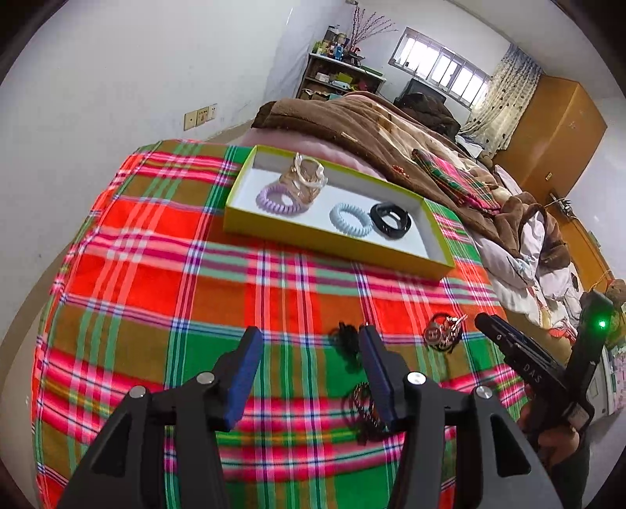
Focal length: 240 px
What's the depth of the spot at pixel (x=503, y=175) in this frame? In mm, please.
1382 millimetres
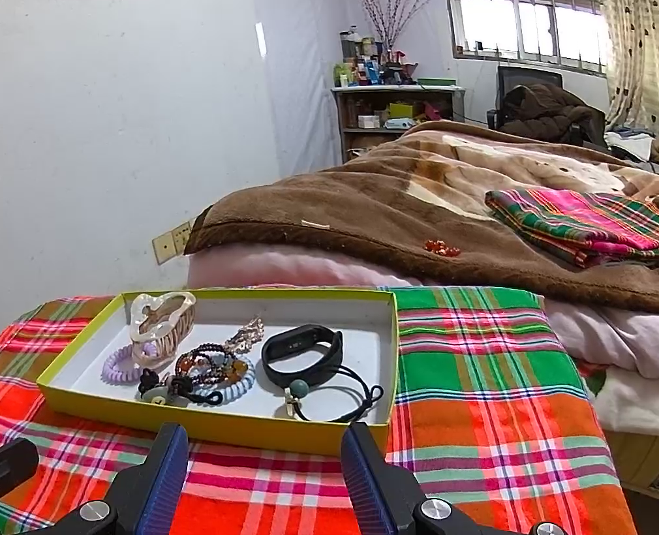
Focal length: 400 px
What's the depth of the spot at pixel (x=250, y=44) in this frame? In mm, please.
1546 millimetres
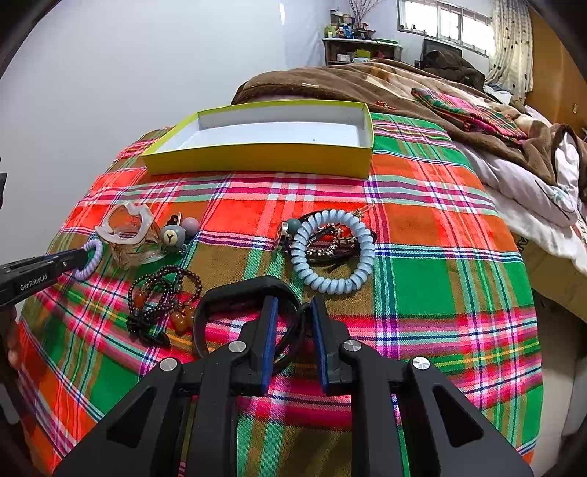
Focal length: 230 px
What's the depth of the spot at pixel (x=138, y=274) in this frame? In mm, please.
154 millimetres
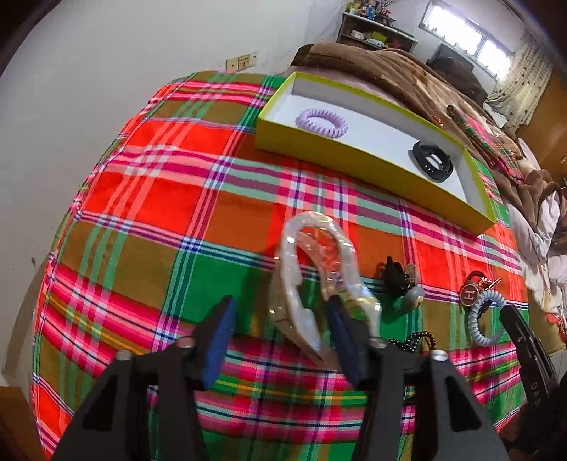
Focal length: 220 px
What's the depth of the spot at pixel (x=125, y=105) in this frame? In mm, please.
525 millimetres
